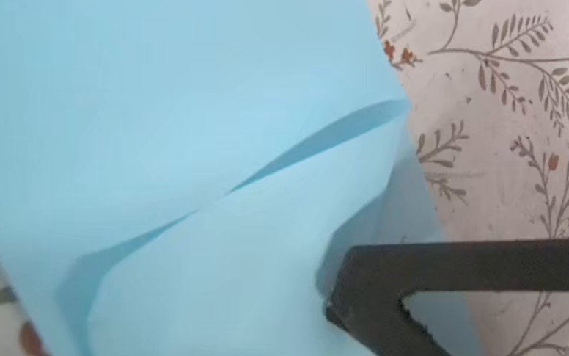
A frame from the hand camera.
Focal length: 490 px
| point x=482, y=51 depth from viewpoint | 15.2 cm |
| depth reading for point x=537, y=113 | 16.4 cm |
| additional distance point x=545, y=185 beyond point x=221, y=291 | 6.0 cm |
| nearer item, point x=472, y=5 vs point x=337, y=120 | point x=337, y=120 |
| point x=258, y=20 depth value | 11.2 cm |
